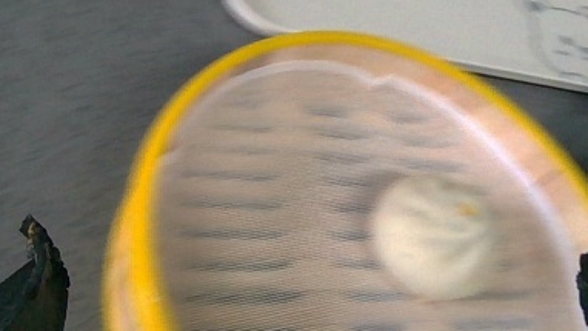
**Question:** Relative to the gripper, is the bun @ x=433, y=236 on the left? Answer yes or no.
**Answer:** no

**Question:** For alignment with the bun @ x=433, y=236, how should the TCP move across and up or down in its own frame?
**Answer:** 6.3 cm right; 9.3 cm down

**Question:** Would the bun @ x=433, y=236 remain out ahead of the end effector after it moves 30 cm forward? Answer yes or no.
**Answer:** no

